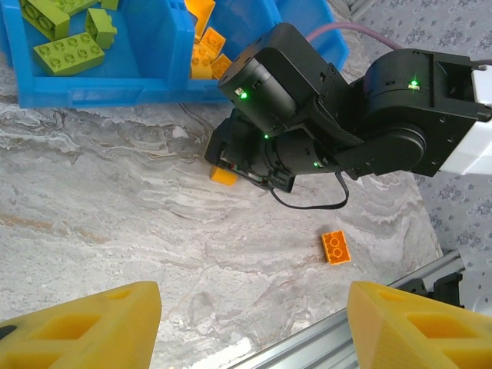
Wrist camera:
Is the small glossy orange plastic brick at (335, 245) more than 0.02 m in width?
Yes.
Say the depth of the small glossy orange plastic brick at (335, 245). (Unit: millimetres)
463 mm.
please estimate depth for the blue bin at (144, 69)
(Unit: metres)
0.376 m.
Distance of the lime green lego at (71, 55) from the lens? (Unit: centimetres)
32.7 cm.
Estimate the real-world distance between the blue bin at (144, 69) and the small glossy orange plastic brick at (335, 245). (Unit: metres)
0.366 m.
